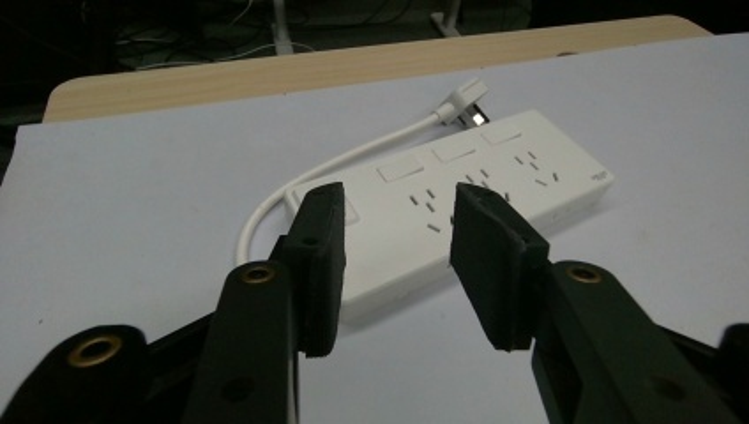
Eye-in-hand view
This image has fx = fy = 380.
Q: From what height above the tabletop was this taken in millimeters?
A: Approx. 206 mm
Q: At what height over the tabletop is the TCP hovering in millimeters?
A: Approx. 118 mm
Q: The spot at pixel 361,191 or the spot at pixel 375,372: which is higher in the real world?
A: The spot at pixel 361,191
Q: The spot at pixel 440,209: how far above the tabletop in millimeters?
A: Approx. 24 mm
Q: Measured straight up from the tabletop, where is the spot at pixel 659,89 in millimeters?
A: Approx. 0 mm
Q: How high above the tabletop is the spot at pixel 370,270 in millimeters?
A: Approx. 23 mm
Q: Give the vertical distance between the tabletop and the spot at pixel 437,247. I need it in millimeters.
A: Approx. 23 mm
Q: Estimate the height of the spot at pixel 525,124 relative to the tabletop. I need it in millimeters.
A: Approx. 24 mm
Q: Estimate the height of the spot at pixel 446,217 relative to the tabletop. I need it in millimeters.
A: Approx. 24 mm
